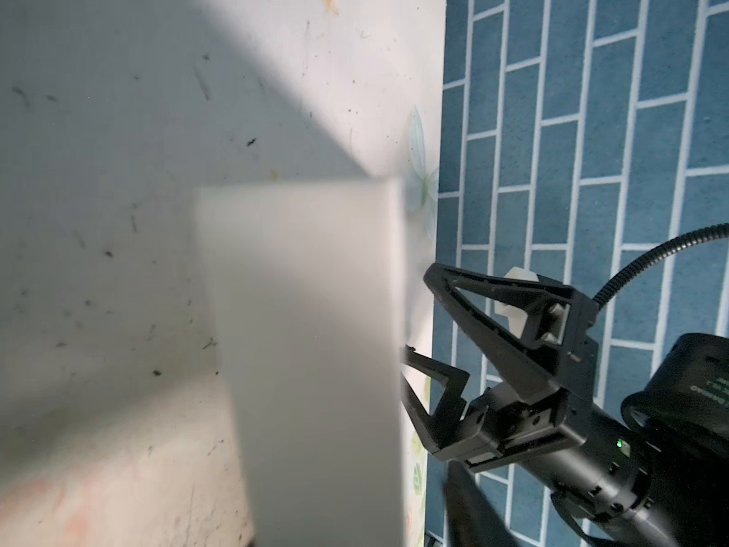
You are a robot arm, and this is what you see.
What's the z-distance of the point at (695, 171) from the camera in cm?
=> Approx. 26.8 centimetres
Tell me the distance between the camera and the point at (410, 156). [cm]
=> Approx. 26.9 centimetres
Less than 20 centimetres between the lens and the point at (483, 263)?
=> No
the point at (418, 30) or the point at (63, 367) nearer to camera
=> The point at (63, 367)
Depth comparison between the point at (219, 337) and the point at (664, 263): which is farther?
=> The point at (664, 263)
So how far is the point at (219, 337) from the point at (63, 367) in cm?
=> Approx. 4.6 centimetres
